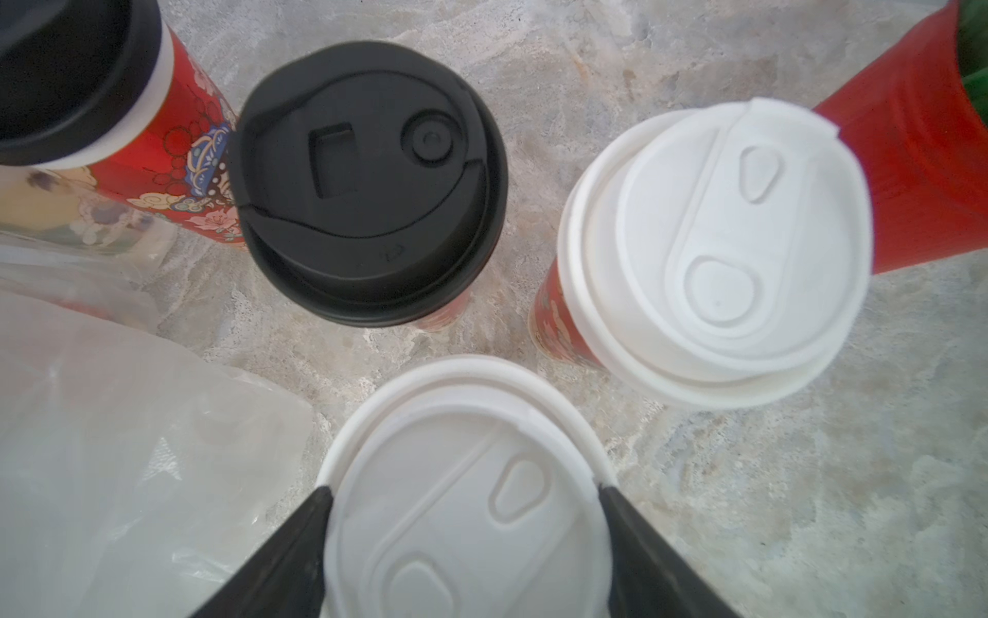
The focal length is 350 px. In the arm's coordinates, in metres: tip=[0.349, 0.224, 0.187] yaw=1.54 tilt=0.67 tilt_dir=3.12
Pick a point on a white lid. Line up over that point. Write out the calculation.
White lid: at (454, 471)
Where the gripper would land: (474, 506)
Error right in the image ≈ -0.005 m
Error up in the image ≈ 0.010 m
Image right, in the arm's axes = (cos(yaw), sin(yaw)) = (cos(1.54), sin(1.54)) = (0.031, 1.000)
Image up, in the arm's axes = (-sin(yaw), cos(yaw)) = (-1.000, 0.031)
Move = error right * image right + error up * image up = -0.005 * (0.031, 1.000) + 0.010 * (-1.000, 0.031) = (-0.010, -0.005) m
New position = tip + move = (0.349, 0.224) + (-0.010, -0.005) = (0.339, 0.219) m
Distance to move = sqrt((-0.010)^2 + (-0.005)^2) = 0.011 m
Already lined up (within 0.02 m)? 0.011 < 0.02, so yes
